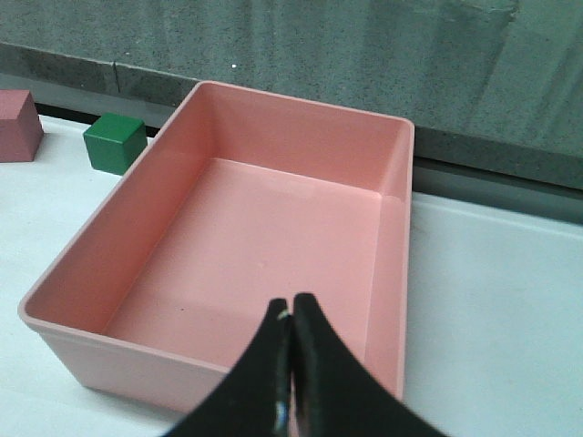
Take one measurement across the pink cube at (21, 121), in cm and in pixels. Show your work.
True span: about 8.1 cm
Endpoints: (21, 90), (21, 160)
Span in pixels = 160 - 90 = 70 px
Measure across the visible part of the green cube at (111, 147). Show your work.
True span: about 6.7 cm
Endpoints: (106, 171), (120, 116)
Span in pixels = sqrt((120 - 106)^2 + (171 - 116)^2) = 57 px
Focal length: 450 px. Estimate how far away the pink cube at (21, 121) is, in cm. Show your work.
Depth = focal length * true span / span in pixels = 450 * 8.1 / 70 = 52.1 cm
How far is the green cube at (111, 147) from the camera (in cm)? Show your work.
Depth = focal length * true span / span in pixels = 450 * 6.7 / 57 = 52.9 cm
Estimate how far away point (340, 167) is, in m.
0.531
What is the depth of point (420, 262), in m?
0.475
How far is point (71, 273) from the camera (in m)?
0.320
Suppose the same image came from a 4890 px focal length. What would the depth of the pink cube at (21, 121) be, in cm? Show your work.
Depth = focal length * true span / span in pixels = 4890 * 8.1 / 70 = 565.8 cm
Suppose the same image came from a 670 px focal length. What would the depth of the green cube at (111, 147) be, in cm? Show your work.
Depth = focal length * true span / span in pixels = 670 * 6.7 / 57 = 78.8 cm
